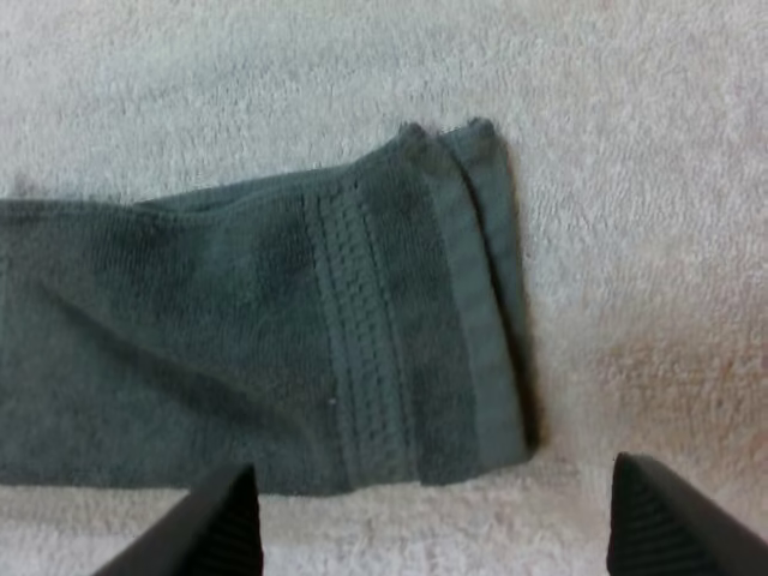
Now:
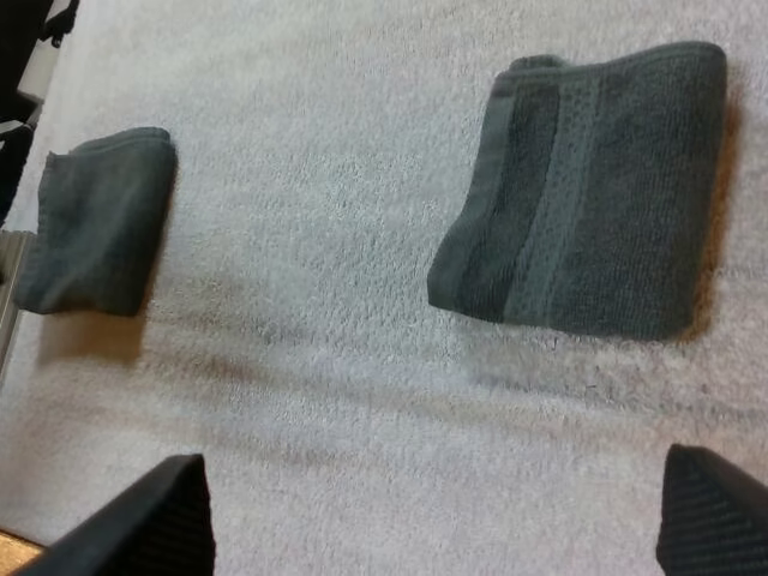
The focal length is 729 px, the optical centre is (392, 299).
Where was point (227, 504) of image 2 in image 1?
out of view
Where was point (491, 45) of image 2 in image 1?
[215, 145]
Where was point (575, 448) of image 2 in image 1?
out of view
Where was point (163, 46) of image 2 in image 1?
out of view
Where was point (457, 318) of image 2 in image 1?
hidden
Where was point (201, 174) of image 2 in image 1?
out of view
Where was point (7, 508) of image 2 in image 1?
out of view
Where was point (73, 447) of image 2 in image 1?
out of view
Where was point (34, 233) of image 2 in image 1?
out of view
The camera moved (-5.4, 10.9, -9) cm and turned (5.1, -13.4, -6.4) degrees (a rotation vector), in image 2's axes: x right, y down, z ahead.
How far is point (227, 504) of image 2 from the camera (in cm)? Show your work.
Same point in image 1: out of view, so can't triangulate
Depth: about 46.9 cm
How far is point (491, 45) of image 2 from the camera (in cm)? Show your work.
Same point in image 1: (215, 145)
Lens distortion: small
Without the rotation = (215, 145) rotated by (-5.1, 13.4, 6.4) degrees = (404, 206)
Parallax in y = 206 - 45 = 161 px
Pixels from centre = 206 - 299 = -93 px
Depth = (focal length * move down - pixels from centre * move ahead) / parallax = (729 * 10.9 - (-93) * (-9)) / 161 = (7946.1 - 837) / 161 = 7109.1 / 161 = 44.2 cm
